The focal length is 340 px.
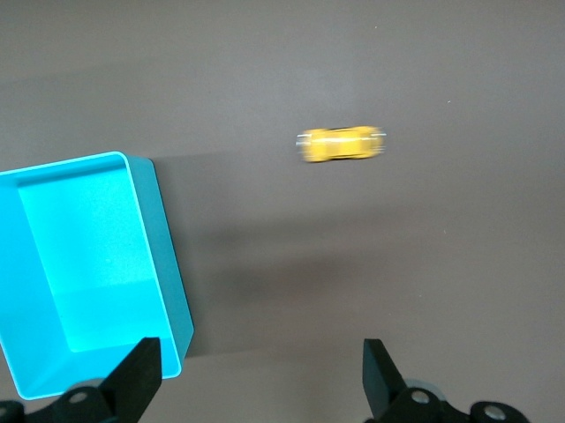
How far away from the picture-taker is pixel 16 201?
1.739 ft

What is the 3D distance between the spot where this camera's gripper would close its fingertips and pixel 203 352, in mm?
474

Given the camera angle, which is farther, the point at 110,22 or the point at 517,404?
the point at 517,404

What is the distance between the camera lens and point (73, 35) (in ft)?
1.633

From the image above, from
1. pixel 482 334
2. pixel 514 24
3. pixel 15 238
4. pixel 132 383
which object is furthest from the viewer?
pixel 482 334

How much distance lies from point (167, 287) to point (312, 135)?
1.009 feet

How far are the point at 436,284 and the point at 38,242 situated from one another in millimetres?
653

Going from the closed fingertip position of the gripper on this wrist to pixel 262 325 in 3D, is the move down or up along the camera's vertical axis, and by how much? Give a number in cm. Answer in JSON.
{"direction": "down", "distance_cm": 12.3}

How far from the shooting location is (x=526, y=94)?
1.647ft

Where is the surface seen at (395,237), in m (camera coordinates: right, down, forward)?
(0.176, 0.035, 0.544)

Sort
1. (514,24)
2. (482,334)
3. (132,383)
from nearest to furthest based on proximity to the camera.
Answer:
(132,383) → (514,24) → (482,334)

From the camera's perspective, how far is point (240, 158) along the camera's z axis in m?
0.526

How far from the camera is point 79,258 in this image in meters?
0.557

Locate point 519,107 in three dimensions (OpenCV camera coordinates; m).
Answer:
(0.349, -0.162, 0.505)

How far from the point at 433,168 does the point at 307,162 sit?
193 mm

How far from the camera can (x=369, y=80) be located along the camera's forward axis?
0.502m

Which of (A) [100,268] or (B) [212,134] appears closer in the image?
(B) [212,134]

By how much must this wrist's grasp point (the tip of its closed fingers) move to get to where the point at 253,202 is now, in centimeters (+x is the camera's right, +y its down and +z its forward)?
(-3.9, -8.3, 37.3)

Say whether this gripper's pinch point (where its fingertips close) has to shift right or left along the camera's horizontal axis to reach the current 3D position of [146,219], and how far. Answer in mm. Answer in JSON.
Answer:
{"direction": "left", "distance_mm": 172}

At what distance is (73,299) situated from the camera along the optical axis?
0.570m

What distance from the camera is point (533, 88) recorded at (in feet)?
1.642

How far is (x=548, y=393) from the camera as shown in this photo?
588 millimetres

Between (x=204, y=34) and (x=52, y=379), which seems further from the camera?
(x=52, y=379)

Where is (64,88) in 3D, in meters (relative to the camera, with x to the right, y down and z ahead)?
(-0.334, -0.192, 0.511)

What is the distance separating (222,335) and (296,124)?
1.206ft

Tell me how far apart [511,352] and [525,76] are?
1.461 feet

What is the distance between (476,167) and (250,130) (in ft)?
1.151
